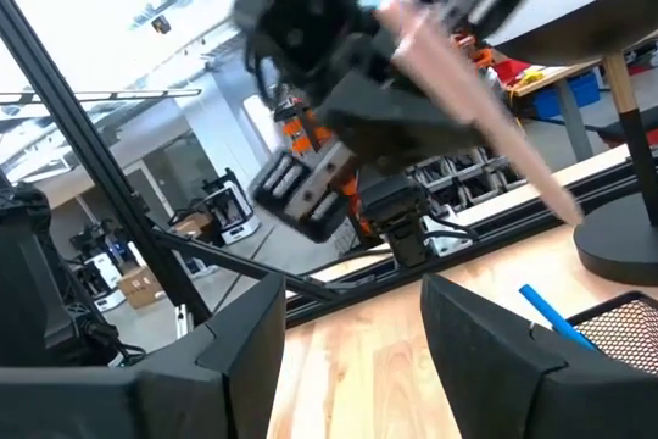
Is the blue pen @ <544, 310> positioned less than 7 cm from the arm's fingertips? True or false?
False.

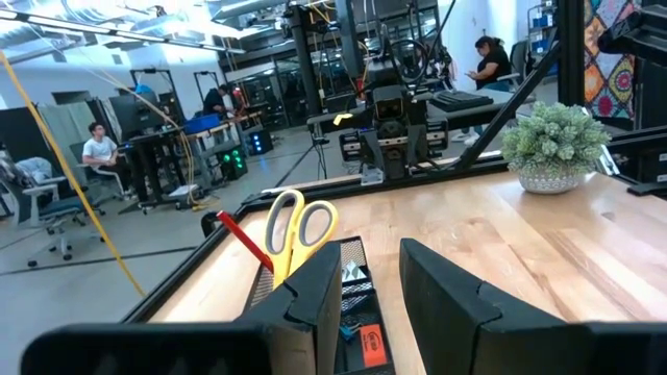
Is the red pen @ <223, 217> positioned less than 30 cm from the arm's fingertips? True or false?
True.

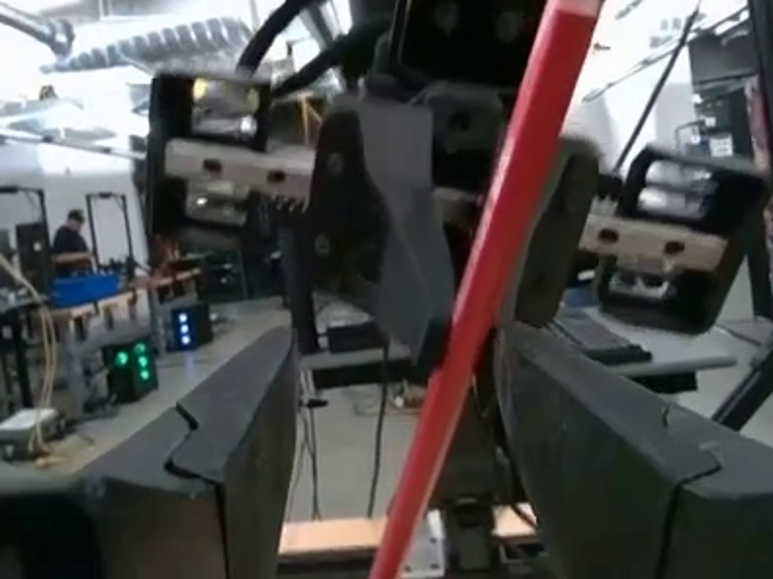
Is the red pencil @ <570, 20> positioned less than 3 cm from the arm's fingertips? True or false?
False.

